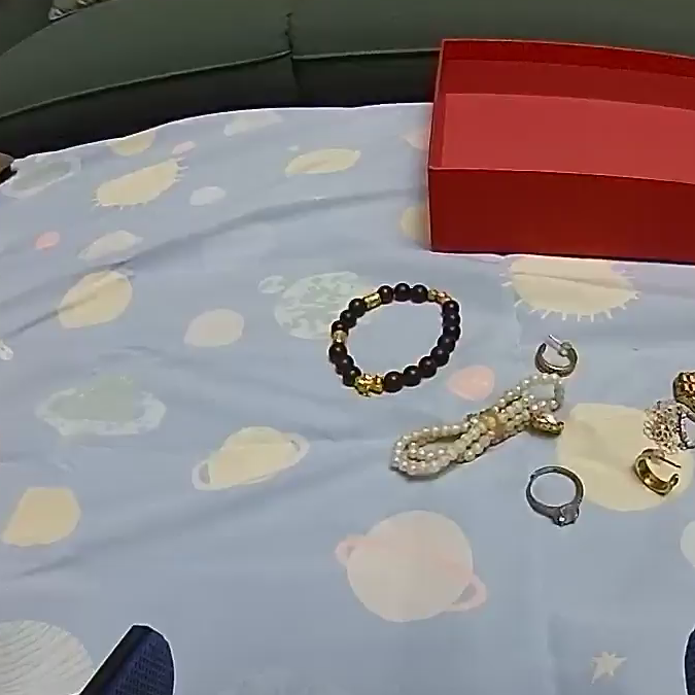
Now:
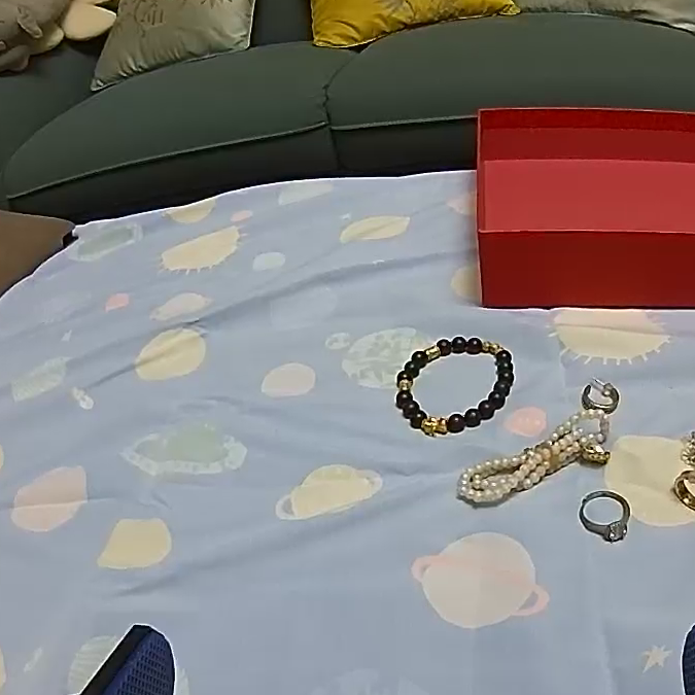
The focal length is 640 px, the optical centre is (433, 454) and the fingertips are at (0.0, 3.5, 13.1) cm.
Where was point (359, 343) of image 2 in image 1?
[295, 287]
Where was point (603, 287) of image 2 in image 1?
[566, 235]
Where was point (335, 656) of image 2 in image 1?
[247, 650]
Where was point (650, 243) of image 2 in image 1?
[621, 187]
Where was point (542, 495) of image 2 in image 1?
[485, 469]
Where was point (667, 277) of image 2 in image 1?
[637, 227]
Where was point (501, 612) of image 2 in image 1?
[434, 605]
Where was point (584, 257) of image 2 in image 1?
[546, 201]
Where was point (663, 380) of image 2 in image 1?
[627, 341]
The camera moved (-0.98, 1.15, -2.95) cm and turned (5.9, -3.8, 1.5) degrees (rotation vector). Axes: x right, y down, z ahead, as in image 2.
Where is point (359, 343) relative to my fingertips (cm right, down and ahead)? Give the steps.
In image 1: (295, 287)
Lens distortion: too large to triangulate
Depth ≈ 34.5 cm
Right of the camera = (x - centre x) × depth / focal length = (359 - 433) × 34.5 / 640 = -4.0 cm
Down from the camera = (y - centre y) × depth / focal length = (343 - 454) × 34.5 / 640 = -6.0 cm
Offset = (right, down, depth) - fingertips = (-4.0, -6.0, 34.5) - (0.0, 3.5, 13.1) = (-4.0, -9.5, 21.4) cm
Between the fingers? no
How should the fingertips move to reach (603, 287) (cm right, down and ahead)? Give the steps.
In image 1: (566, 235)
Lens distortion: too large to triangulate
Depth ≈ 33.4 cm
Right of the camera ≈ 9.3 cm
Down from the camera ≈ -9.1 cm
Offset = (right, down, depth) - fingertips = (9.3, -9.1, 33.4) - (0.0, 3.5, 13.1) = (9.3, -12.6, 20.3) cm
Between the fingers? no
